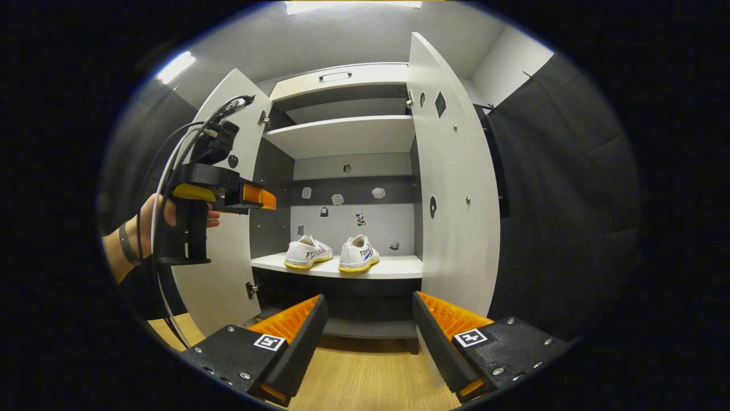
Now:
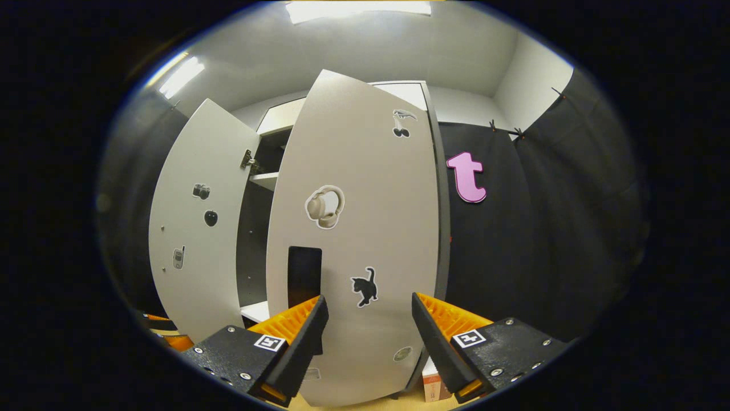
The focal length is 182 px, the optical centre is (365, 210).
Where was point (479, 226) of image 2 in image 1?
hidden
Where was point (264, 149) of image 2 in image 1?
[274, 112]
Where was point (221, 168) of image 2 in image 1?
[243, 122]
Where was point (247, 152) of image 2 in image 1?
[263, 112]
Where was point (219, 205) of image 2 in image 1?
[240, 153]
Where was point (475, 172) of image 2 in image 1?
hidden
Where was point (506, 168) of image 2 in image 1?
hidden
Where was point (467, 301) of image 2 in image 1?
hidden
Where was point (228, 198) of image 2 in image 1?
[247, 148]
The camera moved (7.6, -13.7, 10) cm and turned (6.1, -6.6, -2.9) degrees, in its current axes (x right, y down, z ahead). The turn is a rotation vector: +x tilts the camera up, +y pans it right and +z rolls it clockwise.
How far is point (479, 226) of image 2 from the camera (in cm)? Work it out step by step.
Same point in image 1: hidden, so can't triangulate
Depth by eye ~ 67.0 cm
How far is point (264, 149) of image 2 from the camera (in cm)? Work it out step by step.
Same point in image 1: (274, 112)
Lens distortion: too large to triangulate
Depth by eye ~ 49.0 cm
